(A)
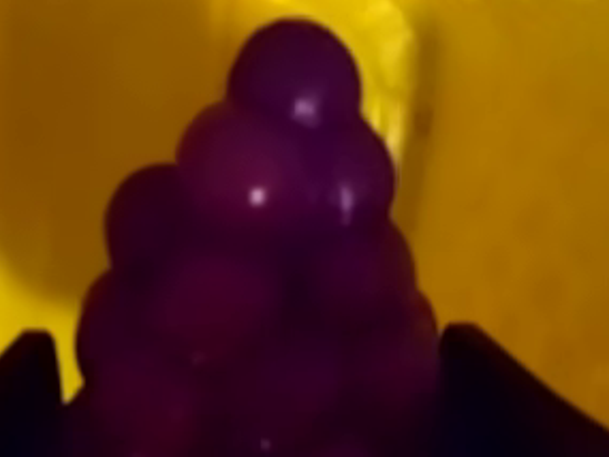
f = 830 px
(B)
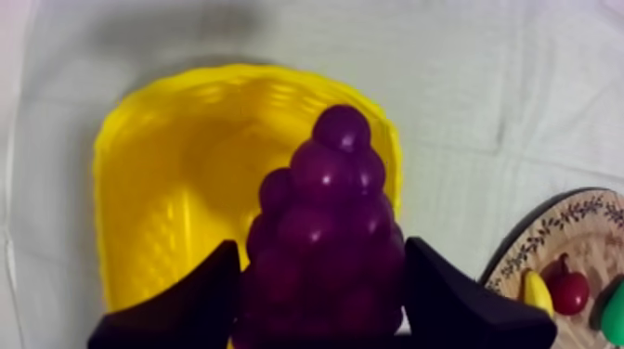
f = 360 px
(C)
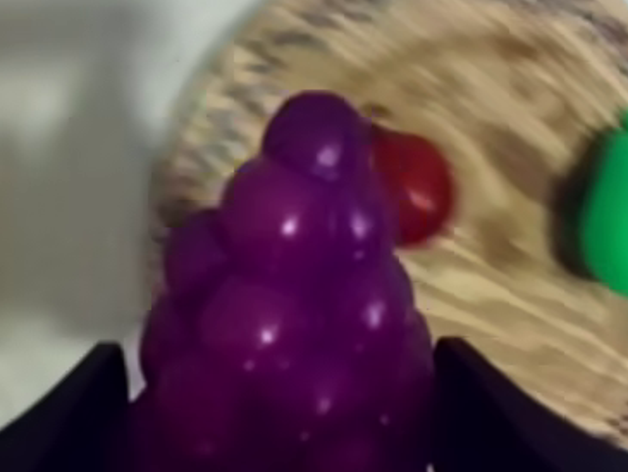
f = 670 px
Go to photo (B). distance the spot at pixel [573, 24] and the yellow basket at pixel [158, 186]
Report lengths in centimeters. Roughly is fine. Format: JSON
{"result_cm": 47}
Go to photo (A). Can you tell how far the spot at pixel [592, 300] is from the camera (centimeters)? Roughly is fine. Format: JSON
{"result_cm": 18}
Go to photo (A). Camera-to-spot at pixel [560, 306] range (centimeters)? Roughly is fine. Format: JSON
{"result_cm": 19}
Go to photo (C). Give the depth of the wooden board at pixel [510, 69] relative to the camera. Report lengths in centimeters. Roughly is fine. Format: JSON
{"result_cm": 32}
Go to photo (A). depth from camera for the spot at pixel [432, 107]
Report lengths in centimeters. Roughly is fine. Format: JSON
{"result_cm": 24}
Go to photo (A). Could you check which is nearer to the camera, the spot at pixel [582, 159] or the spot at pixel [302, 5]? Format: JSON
{"result": "spot at pixel [582, 159]"}
